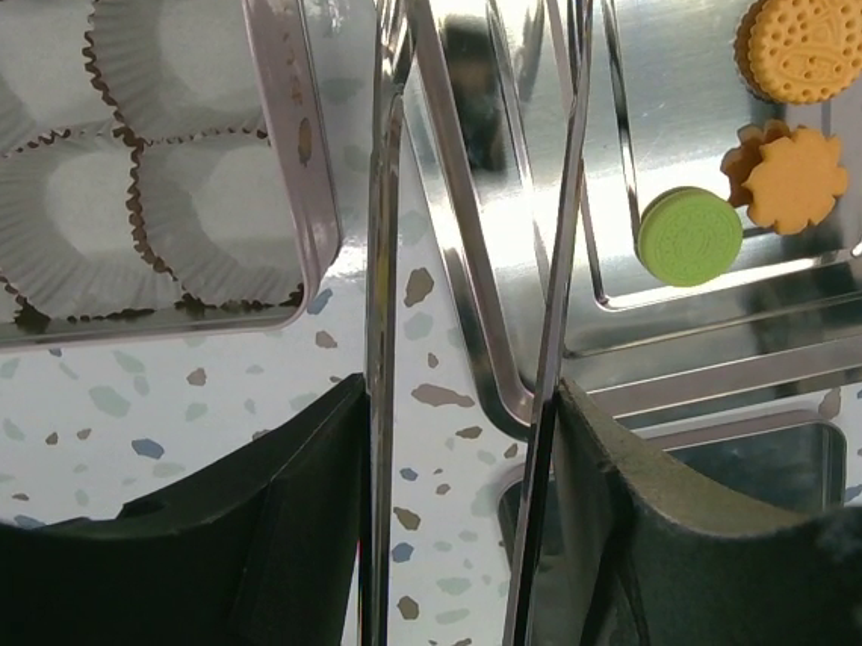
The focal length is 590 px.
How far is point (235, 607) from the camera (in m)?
0.065
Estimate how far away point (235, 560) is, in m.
0.065
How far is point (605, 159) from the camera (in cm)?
25.1
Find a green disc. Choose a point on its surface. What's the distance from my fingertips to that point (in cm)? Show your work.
Where the fingertips would meet: at (461, 385), depth ≈ 14.8 cm
Green disc: at (690, 236), depth ≈ 25.7 cm
Forward = object depth - fingertip depth = 25.7 - 14.8 = 10.9 cm
Right of the fingertips ≈ 9.4 cm
Down from the fingertips ≈ -4.7 cm
Distance = sqrt(forward^2 + right^2 + down^2) = sqrt(10.9^2 + 9.4^2 + (-4.7)^2) = 15.1 cm
